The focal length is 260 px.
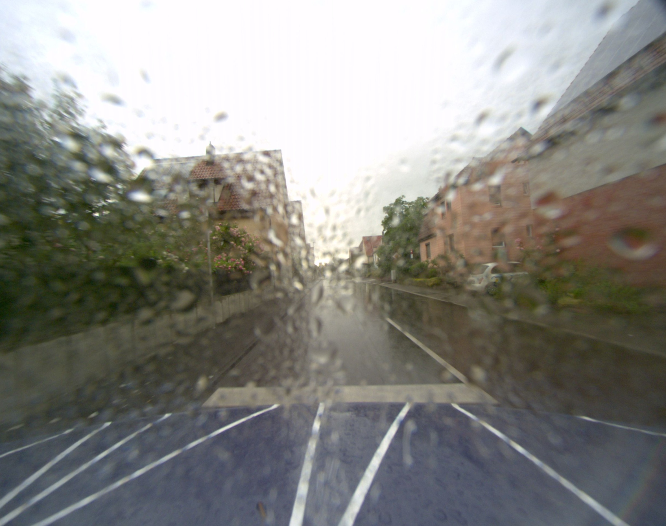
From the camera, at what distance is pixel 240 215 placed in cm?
1427

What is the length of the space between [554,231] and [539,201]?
1.46 m

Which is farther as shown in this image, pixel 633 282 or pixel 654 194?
pixel 633 282

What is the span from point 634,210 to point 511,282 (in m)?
4.83

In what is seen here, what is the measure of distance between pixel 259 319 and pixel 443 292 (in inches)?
466

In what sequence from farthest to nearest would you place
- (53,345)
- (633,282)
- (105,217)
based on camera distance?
(633,282) → (105,217) → (53,345)

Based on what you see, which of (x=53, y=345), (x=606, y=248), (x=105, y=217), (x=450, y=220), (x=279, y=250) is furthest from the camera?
(x=450, y=220)

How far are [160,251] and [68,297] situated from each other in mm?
5175

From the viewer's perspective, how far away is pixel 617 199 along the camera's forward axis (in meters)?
8.25

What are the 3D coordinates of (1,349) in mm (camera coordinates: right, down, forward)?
(-3371, 876, 2429)

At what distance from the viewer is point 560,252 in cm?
1023

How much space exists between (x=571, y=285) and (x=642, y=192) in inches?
123

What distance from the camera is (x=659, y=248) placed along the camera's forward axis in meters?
7.27

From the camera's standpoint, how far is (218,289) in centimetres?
753

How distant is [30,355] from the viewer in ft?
8.43

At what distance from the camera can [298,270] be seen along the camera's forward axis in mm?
24665

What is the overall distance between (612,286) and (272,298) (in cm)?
1313

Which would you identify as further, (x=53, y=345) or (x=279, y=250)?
(x=279, y=250)

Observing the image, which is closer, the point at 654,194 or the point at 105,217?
the point at 105,217

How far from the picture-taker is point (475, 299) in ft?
40.2

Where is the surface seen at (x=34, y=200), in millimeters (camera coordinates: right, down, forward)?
(-3304, -685, 2726)

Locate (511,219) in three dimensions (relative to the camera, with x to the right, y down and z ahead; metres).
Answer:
(11.60, -2.80, 17.42)

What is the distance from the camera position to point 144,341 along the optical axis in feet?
13.9
